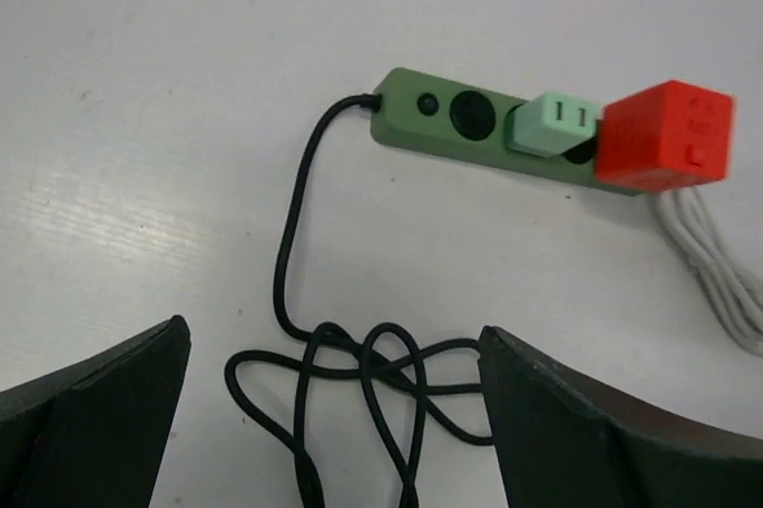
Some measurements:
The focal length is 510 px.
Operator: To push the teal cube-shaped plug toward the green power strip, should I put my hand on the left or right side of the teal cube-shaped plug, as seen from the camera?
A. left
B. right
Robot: B
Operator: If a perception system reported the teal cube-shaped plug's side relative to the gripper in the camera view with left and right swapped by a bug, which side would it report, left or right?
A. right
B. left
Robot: B
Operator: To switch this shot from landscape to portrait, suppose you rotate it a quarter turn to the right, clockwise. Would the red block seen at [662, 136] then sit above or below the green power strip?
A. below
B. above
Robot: A
